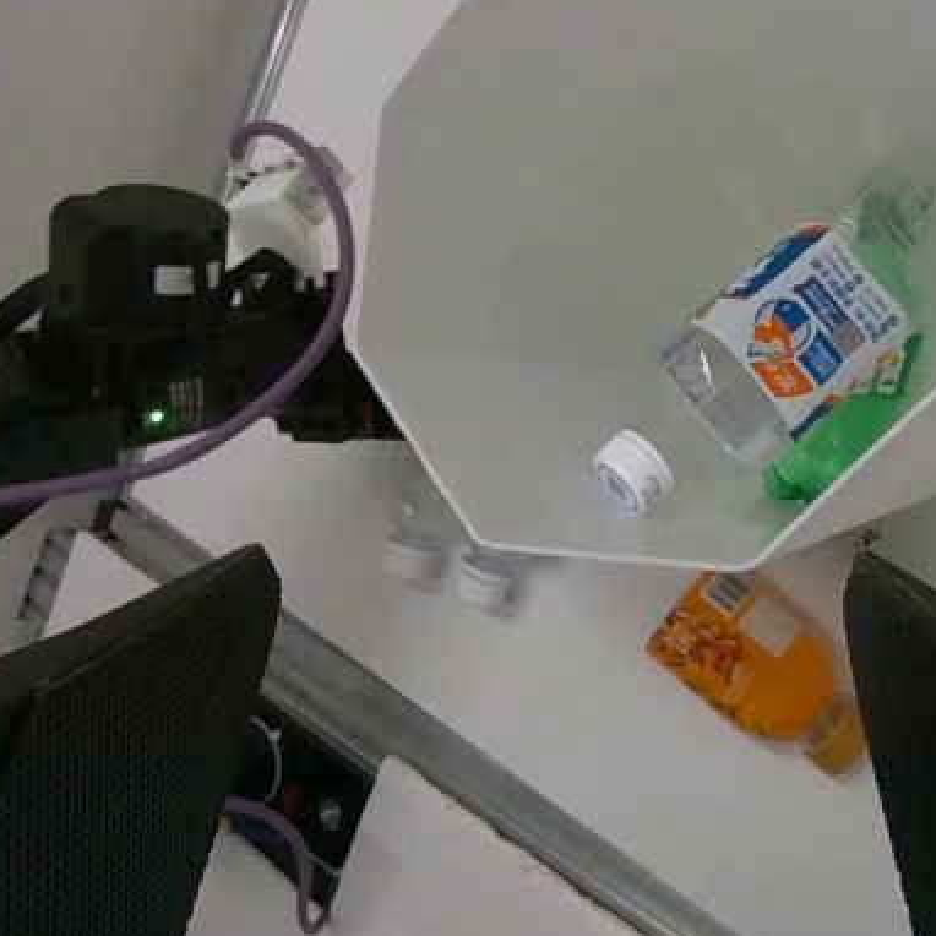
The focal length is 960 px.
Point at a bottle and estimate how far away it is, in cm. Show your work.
Location: (736, 643)
Endpoints: (732, 721), (815, 624)
Apparent span = √((815 - 732)² + (721 - 624)²) = 128 px
Physical span ≈ 6.6 cm
Distance from the camera = focal length · physical span / apparent span = 960 · 6.6 / 128 = 49.5 cm
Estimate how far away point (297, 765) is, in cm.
68.7
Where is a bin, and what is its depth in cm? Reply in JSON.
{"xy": [704, 37], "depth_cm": 35.3}
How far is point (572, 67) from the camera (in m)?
0.35
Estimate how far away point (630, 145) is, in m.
0.40
